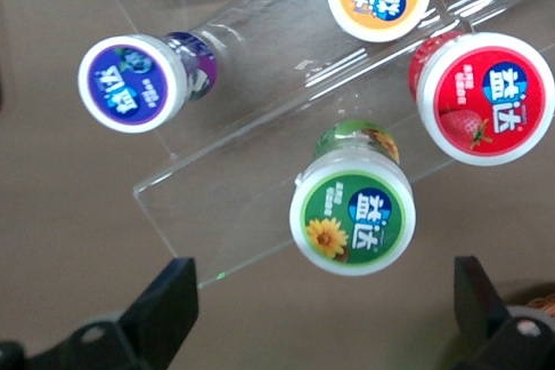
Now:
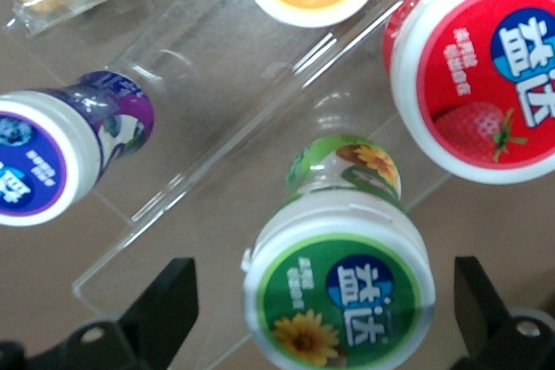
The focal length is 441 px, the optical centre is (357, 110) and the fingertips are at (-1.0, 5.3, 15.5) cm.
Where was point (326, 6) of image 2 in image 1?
[380, 28]
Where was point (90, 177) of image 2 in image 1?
[176, 109]
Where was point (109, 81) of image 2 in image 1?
[193, 42]
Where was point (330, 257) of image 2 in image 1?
[356, 186]
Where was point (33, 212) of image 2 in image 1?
[133, 124]
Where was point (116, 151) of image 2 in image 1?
[190, 95]
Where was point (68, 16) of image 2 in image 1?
out of view
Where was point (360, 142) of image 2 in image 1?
[378, 129]
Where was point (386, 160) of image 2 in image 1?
[393, 146]
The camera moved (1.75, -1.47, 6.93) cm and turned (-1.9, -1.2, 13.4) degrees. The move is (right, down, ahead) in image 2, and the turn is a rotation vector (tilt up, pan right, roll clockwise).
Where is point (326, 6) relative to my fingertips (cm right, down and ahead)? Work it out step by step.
Match in image 1: (380, 28)
Lens distortion: small
Without the rotation = (380, 28) rotated by (1.9, 1.2, -13.4) degrees = (368, 9)
Disparity in x = 368 - 326 = 42 px
Pixels from centre = 368 - 357 = 11 px
Depth = (focal length * move right - pixels from centre * move ahead) / disparity = (441 * 1.75 - 11 * 6.93) / 42 = (771.75 - 76.23) / 42 = 695.52 / 42 = 16.6 cm
Right of the camera = (x - centre x) * depth / focal length = (326 - 357) * 16.6 / 441 = -1.2 cm
Down from the camera = (y - centre y) * depth / focal length = (6 - 110) * 16.6 / 441 = -3.9 cm
From the fingertips = (right, down, depth) - fingertips = (-1.2, -3.9, 16.6) - (-1.0, 5.3, 15.5) = (-0.2, -9.2, 1.1) cm
Would closing now pinch that exact spot? no
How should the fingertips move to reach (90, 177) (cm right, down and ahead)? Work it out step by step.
Match in image 1: (176, 109)
Lens distortion: small
Without the rotation = (176, 109) rotated by (1.9, 1.2, -13.4) degrees = (190, 135)
Disparity in x = 190 - 90 = 100 px
Pixels from centre = 190 - 357 = -167 px
Depth = (focal length * move right - pixels from centre * move ahead) / disparity = (441 * 1.75 - (-167) * 6.93) / 100 = (771.75 - (-1157.31)) / 100 = 1929.06 / 100 = 19.3 cm
Right of the camera = (x - centre x) * depth / focal length = (90 - 357) * 19.3 / 441 = -11.7 cm
Down from the camera = (y - centre y) * depth / focal length = (177 - 110) * 19.3 / 441 = 2.9 cm
From the fingertips = (right, down, depth) - fingertips = (-11.7, 2.9, 19.3) - (-1.0, 5.3, 15.5) = (-10.7, -2.4, 3.8) cm
Would closing now pinch that exact spot? no
